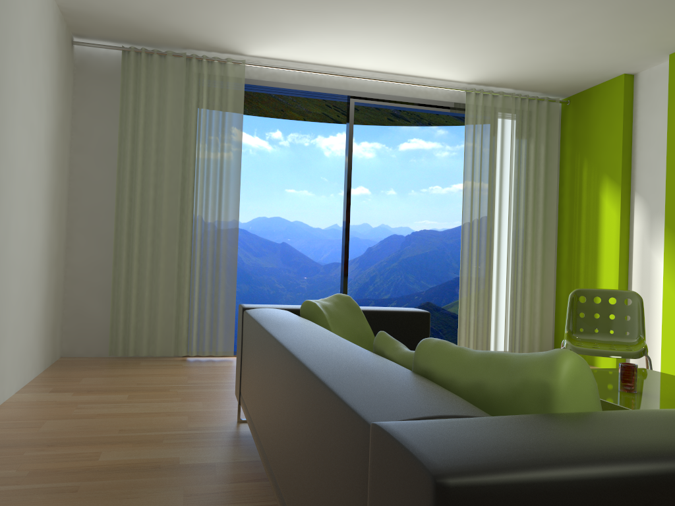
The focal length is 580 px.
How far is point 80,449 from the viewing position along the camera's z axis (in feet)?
8.42

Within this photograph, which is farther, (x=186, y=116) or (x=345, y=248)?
(x=345, y=248)

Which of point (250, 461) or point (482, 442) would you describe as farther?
point (250, 461)

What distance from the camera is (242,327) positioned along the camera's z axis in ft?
9.48

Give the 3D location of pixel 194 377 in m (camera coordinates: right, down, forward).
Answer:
(-1.03, 0.90, 4.20)

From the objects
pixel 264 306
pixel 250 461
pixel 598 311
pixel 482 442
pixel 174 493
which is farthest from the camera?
pixel 598 311

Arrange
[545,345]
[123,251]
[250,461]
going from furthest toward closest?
[545,345]
[123,251]
[250,461]

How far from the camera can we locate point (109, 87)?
494cm

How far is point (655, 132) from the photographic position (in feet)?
16.2

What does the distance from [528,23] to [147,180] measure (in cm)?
321

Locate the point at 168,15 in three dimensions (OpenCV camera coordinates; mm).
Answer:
(-1243, -1746, 4296)

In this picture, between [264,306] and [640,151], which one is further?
[640,151]

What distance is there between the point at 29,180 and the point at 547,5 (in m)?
3.55

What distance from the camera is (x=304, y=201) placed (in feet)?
38.3

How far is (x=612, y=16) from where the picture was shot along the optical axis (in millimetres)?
4039

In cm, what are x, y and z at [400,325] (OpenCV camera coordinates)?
(33, 38, 310)

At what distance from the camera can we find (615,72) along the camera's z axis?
203 inches

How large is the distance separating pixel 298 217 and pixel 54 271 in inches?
290

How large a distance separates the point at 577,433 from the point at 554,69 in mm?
4958

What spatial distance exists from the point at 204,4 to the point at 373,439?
154 inches

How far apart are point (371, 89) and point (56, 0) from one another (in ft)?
8.88

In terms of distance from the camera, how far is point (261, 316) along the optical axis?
8.23 feet

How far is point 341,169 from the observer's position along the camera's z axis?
38.7 feet
